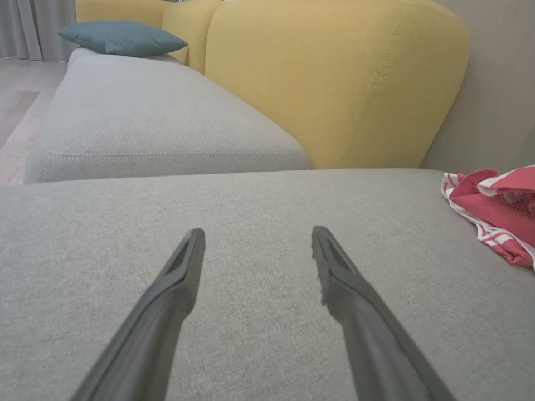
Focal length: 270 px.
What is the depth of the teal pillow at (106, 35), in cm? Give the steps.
Actual span: about 65.2 cm
Endpoints: (58, 31), (187, 43)
Span in the image = sqrt((187 - 58)^2 + (43 - 31)^2) = 130 px
Depth = focal length * actual span / span in the image = 270 * 65.2 / 130 = 135.4 cm
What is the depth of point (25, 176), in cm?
44.1
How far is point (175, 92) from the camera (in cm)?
72.2
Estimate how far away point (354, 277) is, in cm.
7.9
